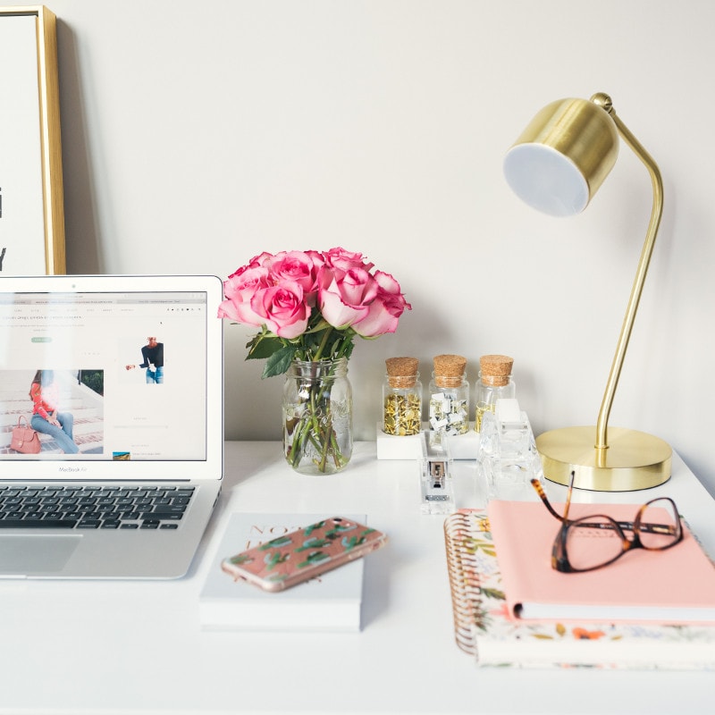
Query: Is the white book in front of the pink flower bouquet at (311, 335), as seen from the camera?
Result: yes
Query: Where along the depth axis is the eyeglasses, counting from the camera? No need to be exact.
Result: ~1.1 m
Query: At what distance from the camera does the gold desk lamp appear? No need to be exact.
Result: ~1.2 m
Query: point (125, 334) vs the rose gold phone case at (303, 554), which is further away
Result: point (125, 334)
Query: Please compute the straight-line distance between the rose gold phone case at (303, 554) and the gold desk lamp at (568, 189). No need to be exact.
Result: ~0.5 m
